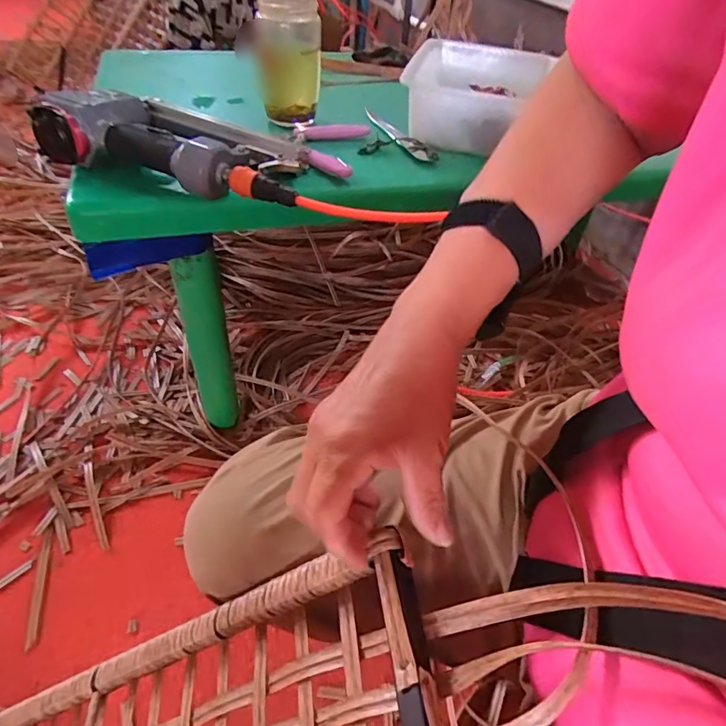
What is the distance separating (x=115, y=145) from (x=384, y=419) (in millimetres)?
421

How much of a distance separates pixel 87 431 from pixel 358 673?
2.425 feet

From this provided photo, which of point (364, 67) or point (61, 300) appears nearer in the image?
point (364, 67)

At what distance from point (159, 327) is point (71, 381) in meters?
0.21

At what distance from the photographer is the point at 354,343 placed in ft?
3.48

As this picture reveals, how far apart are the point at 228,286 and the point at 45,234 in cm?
51.0

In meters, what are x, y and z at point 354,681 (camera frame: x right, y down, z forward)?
(-0.005, 0.182, 0.275)

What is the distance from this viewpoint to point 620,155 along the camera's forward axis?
11.63 inches

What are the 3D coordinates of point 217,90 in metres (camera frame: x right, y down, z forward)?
(-0.320, -0.600, 1.062)

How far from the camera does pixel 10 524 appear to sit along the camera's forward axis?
2.354ft

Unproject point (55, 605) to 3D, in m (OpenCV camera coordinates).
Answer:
(-0.416, 0.328, 0.652)

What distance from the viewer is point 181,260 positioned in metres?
0.60

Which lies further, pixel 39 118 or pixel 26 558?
pixel 26 558

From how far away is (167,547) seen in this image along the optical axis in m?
0.72

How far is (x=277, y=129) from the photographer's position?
65.9 centimetres

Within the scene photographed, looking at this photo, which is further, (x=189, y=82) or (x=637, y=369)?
(x=189, y=82)

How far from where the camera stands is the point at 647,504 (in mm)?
220

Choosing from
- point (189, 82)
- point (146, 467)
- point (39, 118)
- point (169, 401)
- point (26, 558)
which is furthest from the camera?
point (189, 82)

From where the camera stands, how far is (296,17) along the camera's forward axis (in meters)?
0.59

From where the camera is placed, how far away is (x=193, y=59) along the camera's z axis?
36.67 inches

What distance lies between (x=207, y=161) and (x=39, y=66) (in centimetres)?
216.6

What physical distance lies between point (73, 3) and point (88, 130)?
2.20 m

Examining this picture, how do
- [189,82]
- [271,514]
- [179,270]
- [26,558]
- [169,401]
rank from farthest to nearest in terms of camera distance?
[189,82]
[169,401]
[26,558]
[179,270]
[271,514]
